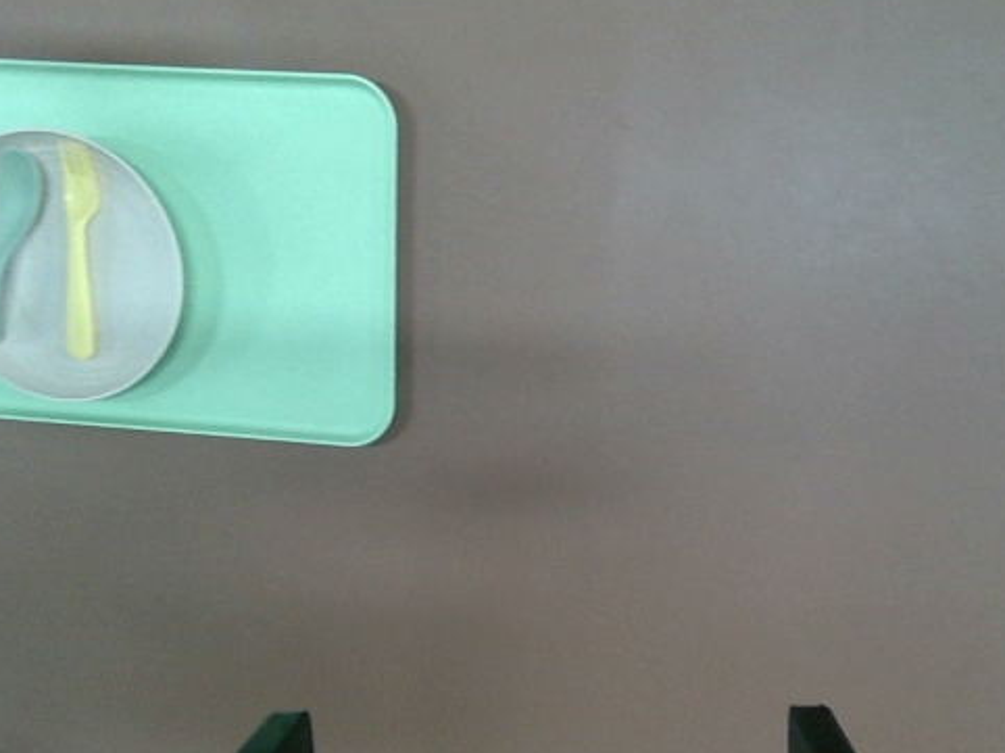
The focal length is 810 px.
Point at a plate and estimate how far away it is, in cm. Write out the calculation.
Pixel: (130, 234)
Opposite edges: (58, 134), (58, 399)
Size in pixels = 399 - 134 = 265 px
Actual size ≈ 20.1 cm
Distance = focal length × actual size / size in pixels = 810 × 20.1 / 265 = 61.4 cm
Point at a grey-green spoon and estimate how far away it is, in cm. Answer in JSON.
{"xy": [19, 174], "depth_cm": 59.8}
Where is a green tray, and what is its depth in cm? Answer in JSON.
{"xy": [270, 167], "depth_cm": 58.3}
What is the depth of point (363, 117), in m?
0.57
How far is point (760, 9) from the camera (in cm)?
53.2
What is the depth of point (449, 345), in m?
0.60
